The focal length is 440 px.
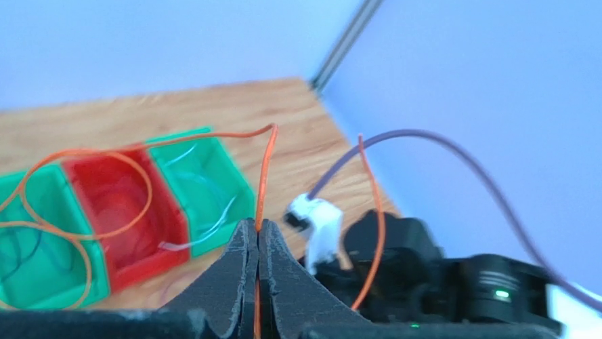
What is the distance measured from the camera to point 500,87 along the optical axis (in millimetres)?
793

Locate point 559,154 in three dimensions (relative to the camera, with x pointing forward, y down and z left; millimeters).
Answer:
(748, -24, -416)

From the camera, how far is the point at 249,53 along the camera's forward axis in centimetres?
87.3

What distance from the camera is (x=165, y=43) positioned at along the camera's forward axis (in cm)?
72.1

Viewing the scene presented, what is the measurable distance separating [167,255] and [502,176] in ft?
1.968

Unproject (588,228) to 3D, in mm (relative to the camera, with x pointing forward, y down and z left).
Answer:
(741, 95, -456)

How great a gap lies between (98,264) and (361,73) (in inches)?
27.67

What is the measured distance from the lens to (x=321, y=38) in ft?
3.205

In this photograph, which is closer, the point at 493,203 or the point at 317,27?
the point at 493,203

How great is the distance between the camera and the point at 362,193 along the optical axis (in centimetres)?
91.1

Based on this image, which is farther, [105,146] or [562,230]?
[562,230]

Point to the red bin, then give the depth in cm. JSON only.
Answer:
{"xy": [131, 269], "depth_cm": 54.7}

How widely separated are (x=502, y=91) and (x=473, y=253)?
315mm

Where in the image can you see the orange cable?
(62, 158)

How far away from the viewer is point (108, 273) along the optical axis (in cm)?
52.2

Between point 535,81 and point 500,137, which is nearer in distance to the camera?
point 535,81

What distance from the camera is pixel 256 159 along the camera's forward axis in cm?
82.8

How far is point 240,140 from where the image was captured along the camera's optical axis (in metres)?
0.837

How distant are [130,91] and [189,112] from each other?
0.113m
